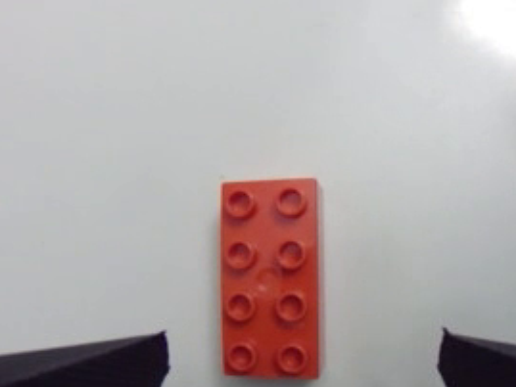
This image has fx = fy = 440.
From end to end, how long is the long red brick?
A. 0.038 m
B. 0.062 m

B

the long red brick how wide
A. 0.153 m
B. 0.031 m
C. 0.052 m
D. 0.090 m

B

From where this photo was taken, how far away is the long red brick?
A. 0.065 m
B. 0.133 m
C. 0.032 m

B

